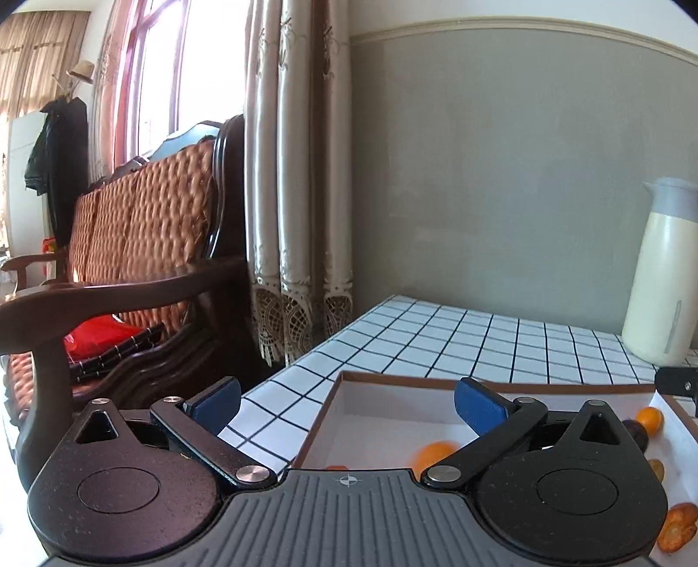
For the log: distance between point (388,428) and point (332,498)? Give it in centimetres.

22.8 cm

Report the depth value at point (332,498). Give it in centimetres.

5.4 cm

Tell me the distance from the viewpoint to point (453,163). Give it in centimetres.

53.2 cm

